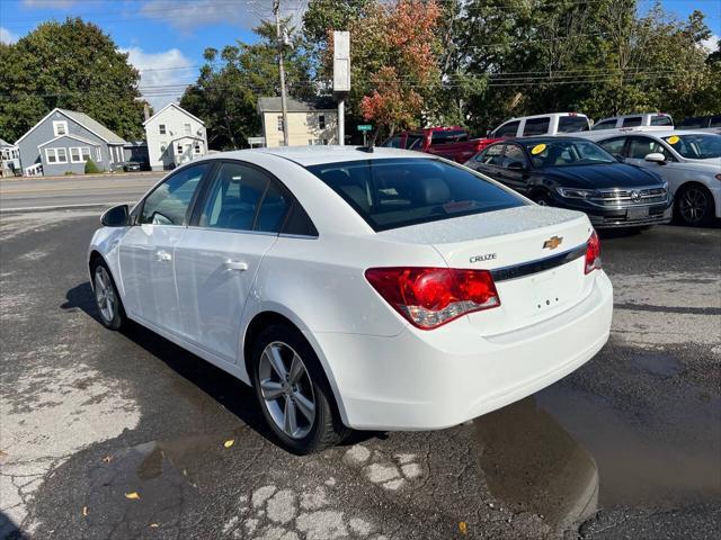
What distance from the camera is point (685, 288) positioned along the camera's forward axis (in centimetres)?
603

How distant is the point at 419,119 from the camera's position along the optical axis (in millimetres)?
44094

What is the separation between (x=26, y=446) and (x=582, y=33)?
4798 centimetres

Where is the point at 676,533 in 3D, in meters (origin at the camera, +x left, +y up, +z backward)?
(-1.32, -1.11, -2.41)

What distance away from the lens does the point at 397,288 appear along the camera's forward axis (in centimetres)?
246

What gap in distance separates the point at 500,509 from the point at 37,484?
2.33m

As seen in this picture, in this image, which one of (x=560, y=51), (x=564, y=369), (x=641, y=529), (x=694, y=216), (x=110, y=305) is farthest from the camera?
(x=560, y=51)

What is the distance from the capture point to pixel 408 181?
3.41 meters

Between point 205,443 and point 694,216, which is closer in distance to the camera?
point 205,443

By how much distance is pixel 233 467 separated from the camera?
3031mm

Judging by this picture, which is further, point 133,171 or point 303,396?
point 133,171

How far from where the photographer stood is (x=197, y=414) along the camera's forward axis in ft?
12.0

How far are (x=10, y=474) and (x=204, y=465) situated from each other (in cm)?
104

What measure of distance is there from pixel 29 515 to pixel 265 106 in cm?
5496

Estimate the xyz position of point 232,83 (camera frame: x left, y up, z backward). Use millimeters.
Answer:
(14685, 21413, -66062)

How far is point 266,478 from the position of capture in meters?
2.92

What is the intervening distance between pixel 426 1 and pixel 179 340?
44464mm

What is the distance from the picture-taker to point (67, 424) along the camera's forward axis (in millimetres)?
3619

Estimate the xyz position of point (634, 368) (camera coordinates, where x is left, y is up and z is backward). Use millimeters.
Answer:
(-1947, -700, -4082)

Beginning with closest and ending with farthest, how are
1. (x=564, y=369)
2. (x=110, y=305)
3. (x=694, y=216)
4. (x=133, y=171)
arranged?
1. (x=564, y=369)
2. (x=110, y=305)
3. (x=694, y=216)
4. (x=133, y=171)

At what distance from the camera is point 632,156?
10.5m

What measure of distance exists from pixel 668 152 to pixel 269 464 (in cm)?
929

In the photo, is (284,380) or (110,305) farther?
(110,305)
